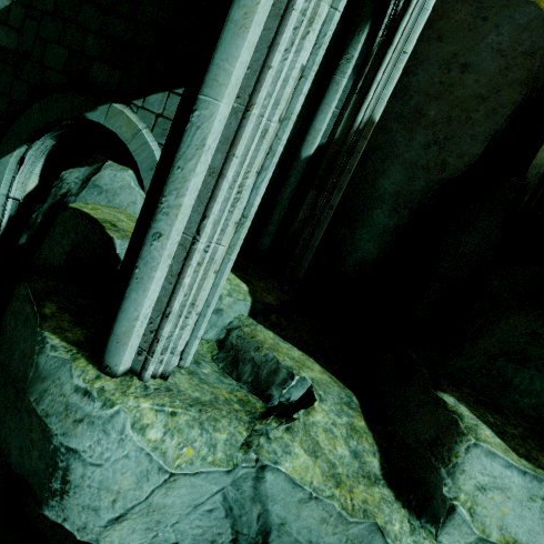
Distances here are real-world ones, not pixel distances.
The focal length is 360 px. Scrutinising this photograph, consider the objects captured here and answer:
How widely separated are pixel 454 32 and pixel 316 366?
5333mm

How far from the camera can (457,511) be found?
2.49m

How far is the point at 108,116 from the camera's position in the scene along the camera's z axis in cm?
569

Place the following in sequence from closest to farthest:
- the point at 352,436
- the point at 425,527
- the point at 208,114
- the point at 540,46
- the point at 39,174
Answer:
the point at 208,114 < the point at 425,527 < the point at 352,436 < the point at 540,46 < the point at 39,174

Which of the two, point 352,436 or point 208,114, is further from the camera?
point 352,436

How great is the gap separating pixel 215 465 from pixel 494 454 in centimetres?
202

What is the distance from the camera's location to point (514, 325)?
3.52 metres

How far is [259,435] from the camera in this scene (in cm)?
261

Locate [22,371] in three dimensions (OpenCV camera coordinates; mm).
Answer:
(-2021, 800, 2775)

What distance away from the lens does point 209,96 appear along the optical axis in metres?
2.12

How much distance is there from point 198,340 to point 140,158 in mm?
3846

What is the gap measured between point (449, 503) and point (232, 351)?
219 cm

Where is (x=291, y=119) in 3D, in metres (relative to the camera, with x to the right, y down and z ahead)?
(0.14, -1.15, 2.67)

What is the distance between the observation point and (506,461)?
106 inches

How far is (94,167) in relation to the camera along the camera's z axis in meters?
6.00

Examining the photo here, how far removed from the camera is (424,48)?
542cm

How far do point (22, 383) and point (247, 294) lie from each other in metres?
2.37

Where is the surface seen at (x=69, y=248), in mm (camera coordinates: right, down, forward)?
(-2365, -280, 3992)

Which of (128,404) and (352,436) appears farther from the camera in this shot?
(352,436)

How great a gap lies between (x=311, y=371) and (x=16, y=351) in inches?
107

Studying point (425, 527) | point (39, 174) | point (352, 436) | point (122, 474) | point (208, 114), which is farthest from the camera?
point (39, 174)

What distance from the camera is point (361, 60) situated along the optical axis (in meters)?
4.66

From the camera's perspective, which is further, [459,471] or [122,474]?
[459,471]
